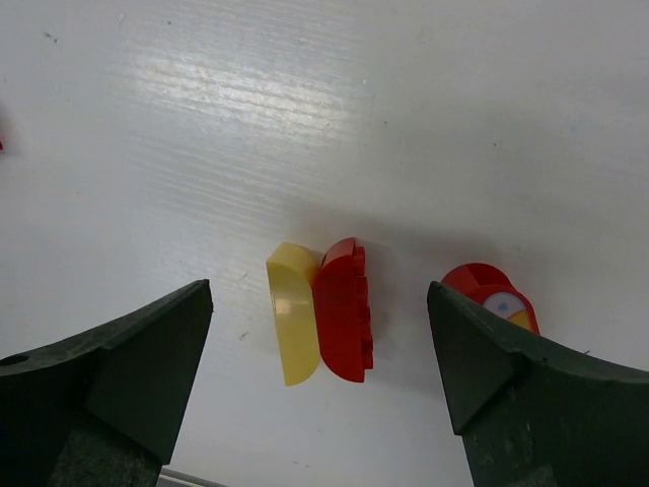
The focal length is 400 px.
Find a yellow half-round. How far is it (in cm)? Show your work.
Pixel: (291, 266)
Opposite edges: (289, 244), (309, 375)
Apparent size = √((309 − 289)² + (375 − 244)²) = 133 px
Physical size ≈ 6.4 cm
Depth = focal length × physical size / apparent size = 400 × 6.4 / 133 = 19.2 cm
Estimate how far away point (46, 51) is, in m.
0.194
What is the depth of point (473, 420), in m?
0.101
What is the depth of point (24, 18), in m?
0.191
